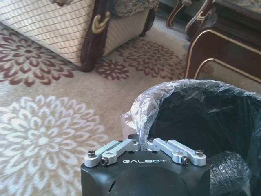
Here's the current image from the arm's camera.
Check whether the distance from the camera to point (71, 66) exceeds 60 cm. Yes
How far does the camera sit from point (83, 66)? It's about 83.0 cm away.
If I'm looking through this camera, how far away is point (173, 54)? Close to 140.3 cm.
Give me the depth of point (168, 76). Estimated at 110.5 cm.
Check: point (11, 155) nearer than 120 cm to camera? Yes
